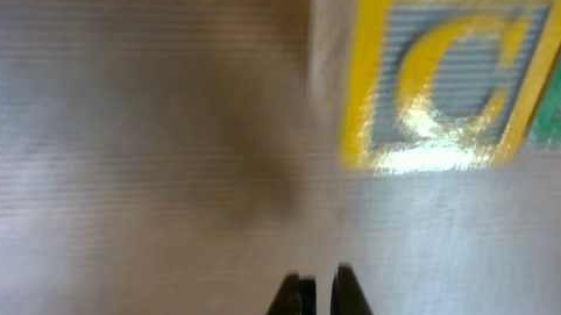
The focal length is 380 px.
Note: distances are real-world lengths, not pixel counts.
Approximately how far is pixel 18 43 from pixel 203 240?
6.2 cm

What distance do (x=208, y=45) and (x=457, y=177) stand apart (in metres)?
0.07

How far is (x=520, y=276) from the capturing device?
125mm

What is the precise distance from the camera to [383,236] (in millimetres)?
110

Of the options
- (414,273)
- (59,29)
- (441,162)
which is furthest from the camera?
(414,273)

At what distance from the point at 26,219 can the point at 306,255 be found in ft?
0.24

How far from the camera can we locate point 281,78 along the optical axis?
3.20 inches

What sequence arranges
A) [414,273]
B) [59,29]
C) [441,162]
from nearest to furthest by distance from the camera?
[59,29]
[441,162]
[414,273]

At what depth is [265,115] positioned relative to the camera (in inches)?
3.38

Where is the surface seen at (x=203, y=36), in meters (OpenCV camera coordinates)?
(-0.015, -0.024, 0.075)

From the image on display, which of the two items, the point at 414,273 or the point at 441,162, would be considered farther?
the point at 414,273

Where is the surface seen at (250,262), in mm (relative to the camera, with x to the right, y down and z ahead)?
(-9, 31, 113)

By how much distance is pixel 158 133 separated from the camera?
87 millimetres

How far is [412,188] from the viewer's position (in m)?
0.10

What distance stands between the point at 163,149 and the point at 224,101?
0.74 inches

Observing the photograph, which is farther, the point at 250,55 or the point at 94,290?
the point at 94,290

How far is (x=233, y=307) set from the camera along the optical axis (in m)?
0.12

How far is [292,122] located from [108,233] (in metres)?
0.06

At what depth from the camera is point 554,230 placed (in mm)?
114

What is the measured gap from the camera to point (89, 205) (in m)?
0.10

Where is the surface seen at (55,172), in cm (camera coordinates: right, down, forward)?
(-5.2, 0.4, 9.1)

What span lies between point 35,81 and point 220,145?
3.9 centimetres

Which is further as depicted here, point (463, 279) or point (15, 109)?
point (463, 279)
